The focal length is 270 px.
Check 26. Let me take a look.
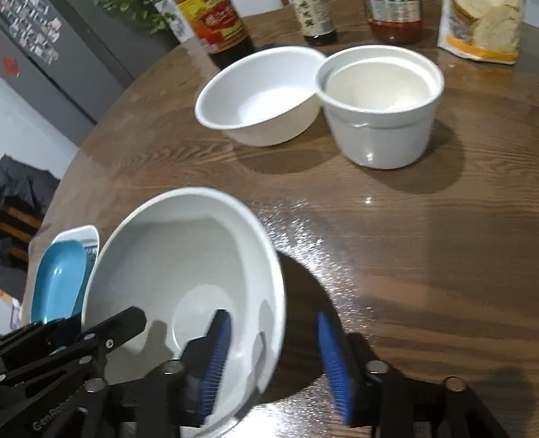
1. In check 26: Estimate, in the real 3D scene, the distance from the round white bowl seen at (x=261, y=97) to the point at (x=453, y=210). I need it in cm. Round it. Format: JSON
{"estimate_cm": 21}
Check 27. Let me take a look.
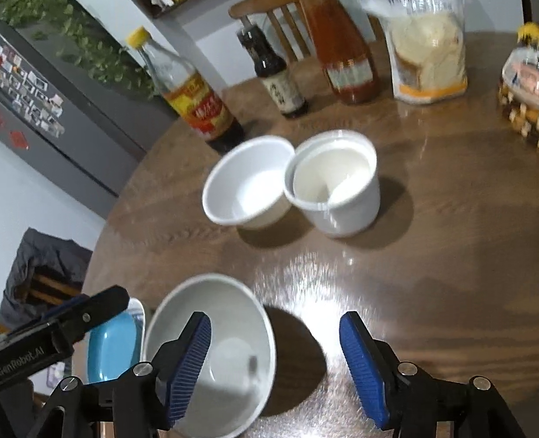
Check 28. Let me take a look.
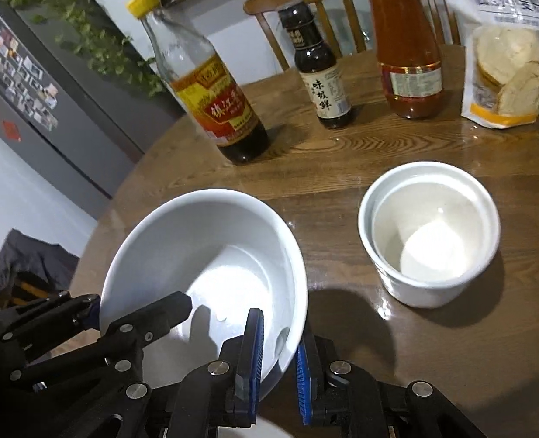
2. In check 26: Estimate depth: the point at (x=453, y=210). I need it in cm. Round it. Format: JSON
{"estimate_cm": 15}
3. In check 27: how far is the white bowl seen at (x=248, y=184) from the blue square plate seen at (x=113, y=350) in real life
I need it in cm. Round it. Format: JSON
{"estimate_cm": 31}
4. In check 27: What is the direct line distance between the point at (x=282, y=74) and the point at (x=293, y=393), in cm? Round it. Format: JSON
{"estimate_cm": 38}
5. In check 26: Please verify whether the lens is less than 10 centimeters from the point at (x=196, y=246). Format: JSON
{"estimate": false}
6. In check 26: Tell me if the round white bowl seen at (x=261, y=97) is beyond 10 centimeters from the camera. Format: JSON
{"estimate": true}
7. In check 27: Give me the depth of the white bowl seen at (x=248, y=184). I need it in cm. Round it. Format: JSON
{"estimate_cm": 34}
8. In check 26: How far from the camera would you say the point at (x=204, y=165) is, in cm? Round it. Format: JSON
{"estimate_cm": 25}
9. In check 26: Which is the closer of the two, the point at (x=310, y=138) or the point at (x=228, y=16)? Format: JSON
{"estimate": "point at (x=310, y=138)"}
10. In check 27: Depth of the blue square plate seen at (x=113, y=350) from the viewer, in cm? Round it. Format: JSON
{"estimate_cm": 31}
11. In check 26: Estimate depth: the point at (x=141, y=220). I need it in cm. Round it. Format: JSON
{"estimate_cm": 17}
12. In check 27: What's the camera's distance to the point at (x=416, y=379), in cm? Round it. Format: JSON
{"estimate_cm": 6}
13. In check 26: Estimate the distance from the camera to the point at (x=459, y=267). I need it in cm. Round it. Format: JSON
{"estimate_cm": 13}
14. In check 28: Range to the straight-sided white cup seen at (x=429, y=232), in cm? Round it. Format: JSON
{"estimate_cm": 18}
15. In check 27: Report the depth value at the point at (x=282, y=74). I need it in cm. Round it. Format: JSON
{"estimate_cm": 34}
